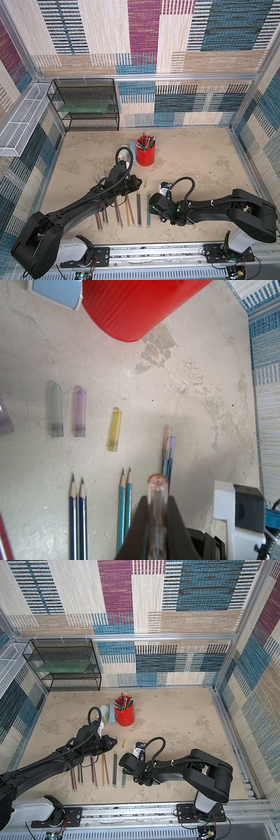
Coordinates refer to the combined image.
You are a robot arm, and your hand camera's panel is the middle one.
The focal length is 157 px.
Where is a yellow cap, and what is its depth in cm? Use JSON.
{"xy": [115, 430], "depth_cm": 18.9}
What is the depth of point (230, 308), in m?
0.51
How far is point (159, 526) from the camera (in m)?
0.07
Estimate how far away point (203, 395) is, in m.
0.35
